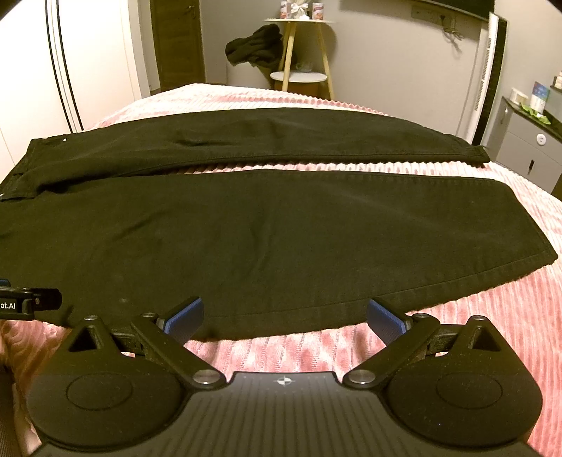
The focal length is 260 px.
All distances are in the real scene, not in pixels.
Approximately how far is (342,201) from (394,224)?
0.063 meters

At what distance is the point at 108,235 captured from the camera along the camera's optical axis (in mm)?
263

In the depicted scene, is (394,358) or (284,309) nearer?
(394,358)

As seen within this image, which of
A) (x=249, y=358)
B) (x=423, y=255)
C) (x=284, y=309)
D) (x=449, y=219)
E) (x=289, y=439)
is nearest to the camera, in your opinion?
(x=289, y=439)

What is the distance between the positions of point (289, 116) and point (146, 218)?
320 millimetres

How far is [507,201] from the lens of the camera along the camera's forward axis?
0.917 ft

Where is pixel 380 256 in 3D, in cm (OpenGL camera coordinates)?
(9.2, -2.5, -23.2)

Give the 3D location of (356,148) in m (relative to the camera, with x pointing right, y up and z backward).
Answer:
(0.113, 0.121, -0.375)

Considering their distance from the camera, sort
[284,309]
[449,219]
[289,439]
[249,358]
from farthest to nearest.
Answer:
1. [449,219]
2. [284,309]
3. [249,358]
4. [289,439]

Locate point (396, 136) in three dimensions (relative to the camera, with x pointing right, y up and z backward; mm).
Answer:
(198, 160, -403)

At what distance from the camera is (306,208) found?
28.1 cm

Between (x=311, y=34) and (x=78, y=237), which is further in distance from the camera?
(x=311, y=34)

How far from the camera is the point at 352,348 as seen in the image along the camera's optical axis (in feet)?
0.572

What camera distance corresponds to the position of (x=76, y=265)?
0.765 ft

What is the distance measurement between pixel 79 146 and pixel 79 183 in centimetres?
19.4

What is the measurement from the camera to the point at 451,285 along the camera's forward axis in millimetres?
201

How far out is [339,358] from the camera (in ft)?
0.556

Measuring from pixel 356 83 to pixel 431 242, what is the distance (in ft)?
5.943

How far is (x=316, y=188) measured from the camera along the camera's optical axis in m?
0.306

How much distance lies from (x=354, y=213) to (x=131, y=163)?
0.325 m

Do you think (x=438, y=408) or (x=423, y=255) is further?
(x=423, y=255)

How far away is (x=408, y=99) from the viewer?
4.923 ft

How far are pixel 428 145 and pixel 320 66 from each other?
167.1cm
